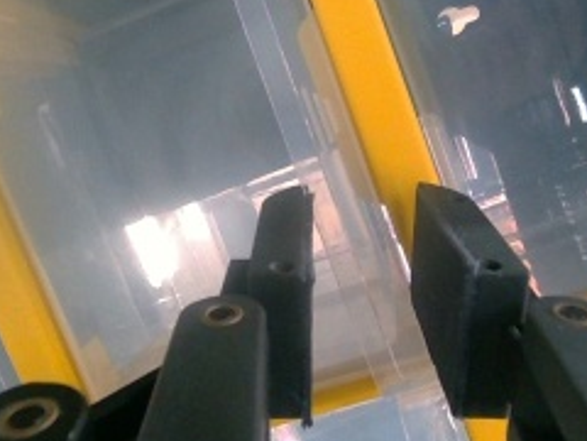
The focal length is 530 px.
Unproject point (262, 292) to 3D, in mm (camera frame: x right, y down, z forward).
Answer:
(-4, 10, 73)

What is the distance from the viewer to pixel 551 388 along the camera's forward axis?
0.061 m

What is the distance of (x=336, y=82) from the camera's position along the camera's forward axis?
3.54 inches

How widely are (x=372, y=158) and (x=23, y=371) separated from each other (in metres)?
0.097

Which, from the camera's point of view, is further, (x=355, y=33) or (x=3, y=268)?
(x=3, y=268)

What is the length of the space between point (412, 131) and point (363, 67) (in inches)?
0.56

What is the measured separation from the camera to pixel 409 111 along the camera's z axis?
97 mm

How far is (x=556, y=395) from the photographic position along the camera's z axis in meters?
0.060

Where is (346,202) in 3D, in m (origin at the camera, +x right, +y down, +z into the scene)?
(0.009, -0.003, 0.093)

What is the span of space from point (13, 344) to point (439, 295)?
102 millimetres

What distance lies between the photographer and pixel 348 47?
92mm

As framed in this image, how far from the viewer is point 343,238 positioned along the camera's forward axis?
0.094 metres

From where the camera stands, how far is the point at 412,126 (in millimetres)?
94

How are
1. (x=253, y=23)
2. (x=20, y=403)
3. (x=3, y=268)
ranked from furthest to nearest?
(x=3, y=268)
(x=253, y=23)
(x=20, y=403)

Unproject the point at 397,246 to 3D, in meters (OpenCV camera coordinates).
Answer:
(0.018, 0.004, 0.092)

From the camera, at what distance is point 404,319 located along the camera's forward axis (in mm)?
95

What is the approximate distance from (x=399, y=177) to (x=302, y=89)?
0.074 ft

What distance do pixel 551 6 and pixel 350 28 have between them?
119 millimetres

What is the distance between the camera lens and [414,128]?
0.094 meters

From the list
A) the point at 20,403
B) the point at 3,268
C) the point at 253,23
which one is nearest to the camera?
the point at 20,403

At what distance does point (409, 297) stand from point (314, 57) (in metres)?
0.045

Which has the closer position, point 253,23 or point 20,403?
point 20,403

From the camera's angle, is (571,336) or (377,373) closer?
(571,336)
